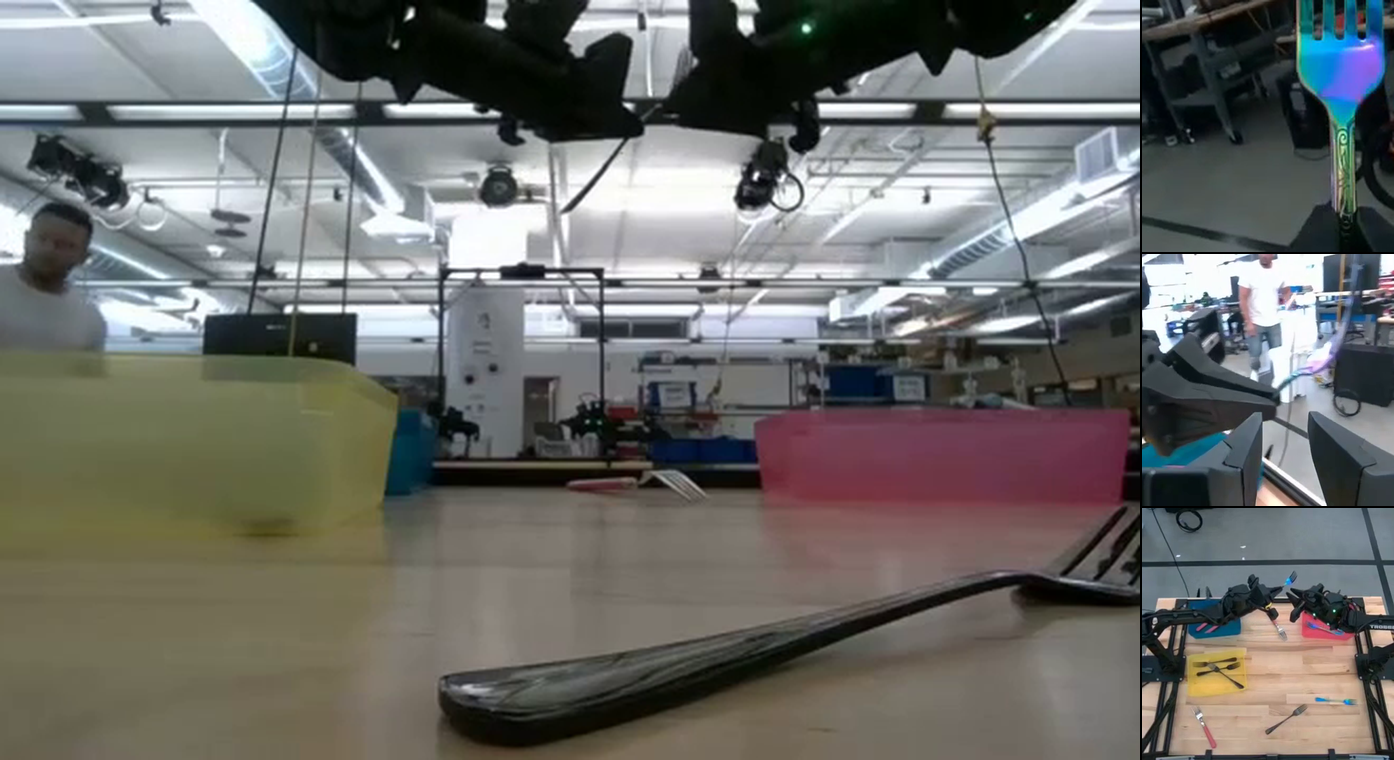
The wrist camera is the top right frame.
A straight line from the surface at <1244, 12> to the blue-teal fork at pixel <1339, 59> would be 380 cm long.
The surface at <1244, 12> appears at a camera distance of 378 cm.
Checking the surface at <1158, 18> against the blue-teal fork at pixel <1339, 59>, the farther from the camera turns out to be the surface at <1158, 18>.
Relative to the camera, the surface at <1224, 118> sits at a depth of 354 cm.
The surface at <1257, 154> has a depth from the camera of 323 cm.
